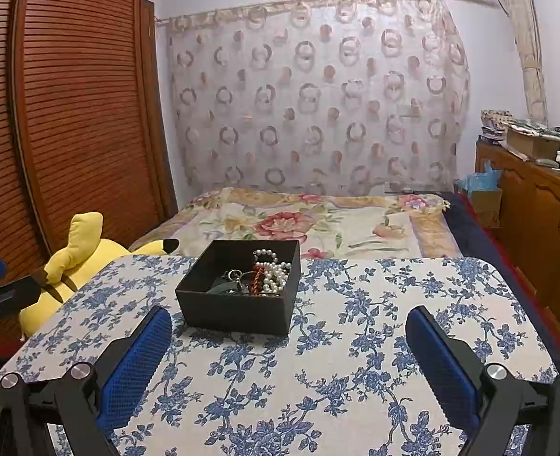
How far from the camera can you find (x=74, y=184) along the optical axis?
2.856 ft

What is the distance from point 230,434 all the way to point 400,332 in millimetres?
210

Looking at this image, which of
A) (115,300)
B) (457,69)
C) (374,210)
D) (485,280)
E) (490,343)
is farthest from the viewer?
(457,69)

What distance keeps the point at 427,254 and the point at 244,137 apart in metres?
1.687

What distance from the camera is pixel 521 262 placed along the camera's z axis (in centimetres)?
123.2

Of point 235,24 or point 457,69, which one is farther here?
point 235,24

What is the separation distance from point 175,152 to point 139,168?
1127mm

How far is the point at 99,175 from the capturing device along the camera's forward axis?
3.294ft

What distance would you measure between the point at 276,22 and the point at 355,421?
2309mm

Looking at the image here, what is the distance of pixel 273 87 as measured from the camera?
199.0cm

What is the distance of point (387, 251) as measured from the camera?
0.986 metres

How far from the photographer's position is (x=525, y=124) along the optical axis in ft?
3.986

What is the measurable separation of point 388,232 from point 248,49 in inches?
67.38

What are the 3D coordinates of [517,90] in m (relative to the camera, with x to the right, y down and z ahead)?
(1.815, -1.068, 1.495)

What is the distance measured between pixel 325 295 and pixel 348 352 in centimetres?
10.3

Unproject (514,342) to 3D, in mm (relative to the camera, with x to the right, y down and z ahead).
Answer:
(265, 131, 231)

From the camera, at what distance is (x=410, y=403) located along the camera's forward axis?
0.683ft

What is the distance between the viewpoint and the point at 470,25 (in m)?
1.435

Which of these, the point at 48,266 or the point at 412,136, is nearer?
the point at 48,266

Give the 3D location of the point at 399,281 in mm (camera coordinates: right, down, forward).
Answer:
(166, 74, 379)

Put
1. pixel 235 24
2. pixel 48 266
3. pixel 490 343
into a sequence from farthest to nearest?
pixel 235 24
pixel 48 266
pixel 490 343

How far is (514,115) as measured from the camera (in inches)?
62.79
